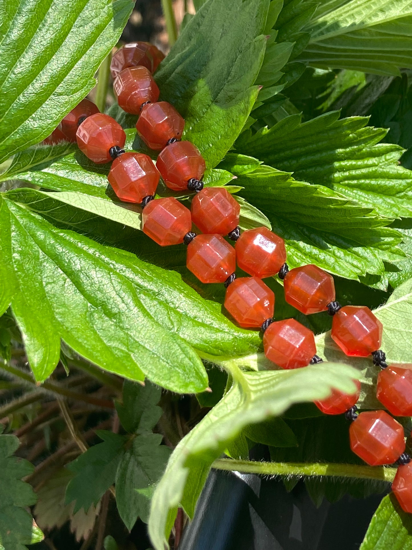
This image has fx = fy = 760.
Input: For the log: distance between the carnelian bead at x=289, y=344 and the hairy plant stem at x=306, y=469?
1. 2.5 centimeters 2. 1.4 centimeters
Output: 1.
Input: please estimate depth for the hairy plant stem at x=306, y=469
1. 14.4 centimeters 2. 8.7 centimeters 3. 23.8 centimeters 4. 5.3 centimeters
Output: 1.
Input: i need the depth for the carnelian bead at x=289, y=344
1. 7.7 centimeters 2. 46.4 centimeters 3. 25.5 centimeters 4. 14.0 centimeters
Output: 4.
